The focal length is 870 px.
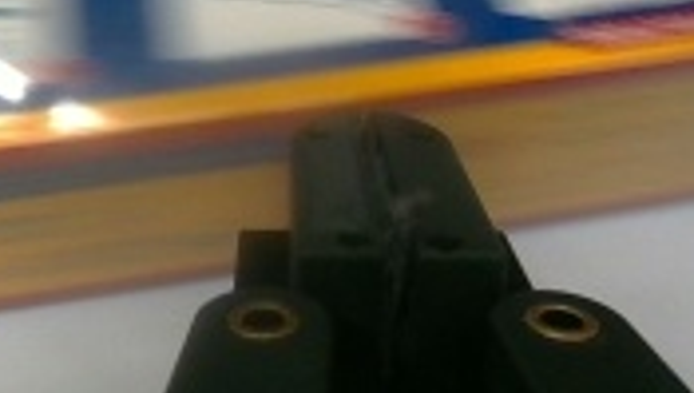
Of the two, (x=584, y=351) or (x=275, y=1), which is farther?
(x=275, y=1)

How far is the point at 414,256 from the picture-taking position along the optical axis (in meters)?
0.078

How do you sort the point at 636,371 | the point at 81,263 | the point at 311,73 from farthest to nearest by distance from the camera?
the point at 81,263 → the point at 311,73 → the point at 636,371

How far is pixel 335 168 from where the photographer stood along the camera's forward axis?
93 millimetres

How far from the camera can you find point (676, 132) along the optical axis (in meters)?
0.158

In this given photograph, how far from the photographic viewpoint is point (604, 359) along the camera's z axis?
0.225 feet

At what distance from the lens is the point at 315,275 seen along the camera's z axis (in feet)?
0.258

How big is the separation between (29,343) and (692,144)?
127mm

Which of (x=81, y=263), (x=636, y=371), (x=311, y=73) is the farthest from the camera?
(x=81, y=263)

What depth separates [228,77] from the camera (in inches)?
4.98

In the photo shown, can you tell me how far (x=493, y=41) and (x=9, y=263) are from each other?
0.089m

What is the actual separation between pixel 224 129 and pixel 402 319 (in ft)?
0.187

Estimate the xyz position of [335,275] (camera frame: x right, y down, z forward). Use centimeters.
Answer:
(-0.1, 0.7, 7.9)

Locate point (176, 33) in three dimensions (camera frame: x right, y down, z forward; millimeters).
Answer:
(-26, -25, 129)

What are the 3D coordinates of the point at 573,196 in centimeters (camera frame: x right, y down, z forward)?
(4.3, 0.0, 17.1)

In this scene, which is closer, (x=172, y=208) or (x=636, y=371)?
(x=636, y=371)

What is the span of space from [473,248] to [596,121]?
0.258ft

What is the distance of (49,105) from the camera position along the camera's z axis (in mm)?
121

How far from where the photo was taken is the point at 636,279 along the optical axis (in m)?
0.175

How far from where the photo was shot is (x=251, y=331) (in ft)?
0.236

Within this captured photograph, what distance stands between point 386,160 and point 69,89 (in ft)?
0.180

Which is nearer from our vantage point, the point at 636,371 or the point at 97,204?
the point at 636,371
